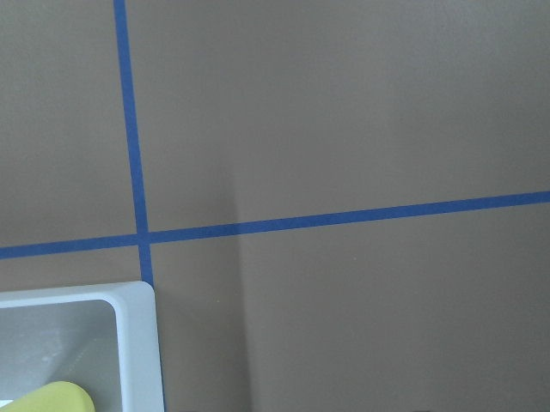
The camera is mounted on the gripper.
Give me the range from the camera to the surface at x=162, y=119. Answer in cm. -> About 35.2 centimeters.
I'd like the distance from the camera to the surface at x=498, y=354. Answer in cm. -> About 35.5 centimeters.
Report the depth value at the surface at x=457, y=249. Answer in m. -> About 0.356 meters.
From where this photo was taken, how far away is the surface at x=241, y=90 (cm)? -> About 35.4 centimeters.
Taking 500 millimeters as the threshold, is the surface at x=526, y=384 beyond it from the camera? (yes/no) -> No.
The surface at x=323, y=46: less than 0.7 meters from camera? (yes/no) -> Yes.
